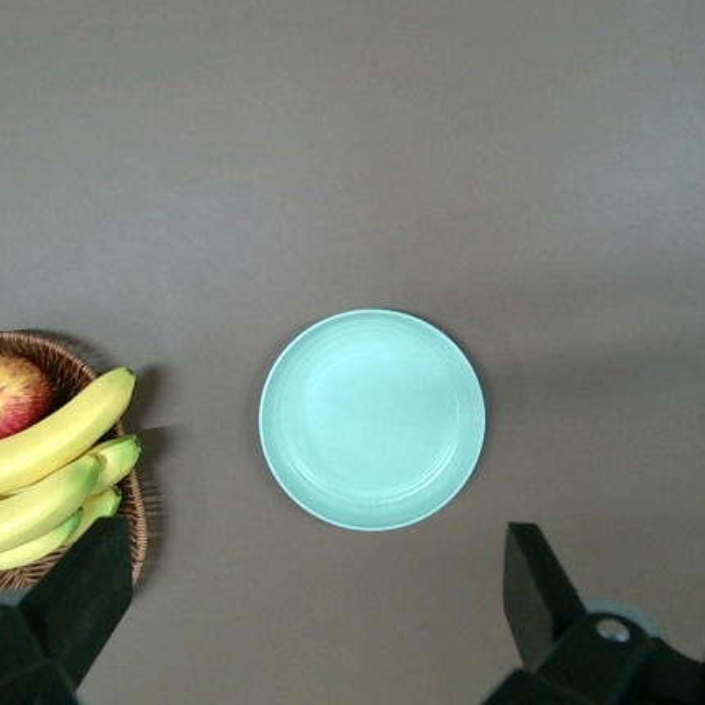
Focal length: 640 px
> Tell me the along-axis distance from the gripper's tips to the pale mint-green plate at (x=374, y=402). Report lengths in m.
0.411 meters.
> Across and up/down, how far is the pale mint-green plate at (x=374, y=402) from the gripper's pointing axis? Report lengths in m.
0.023 meters right; 0.050 meters down.
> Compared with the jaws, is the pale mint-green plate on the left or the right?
Right.
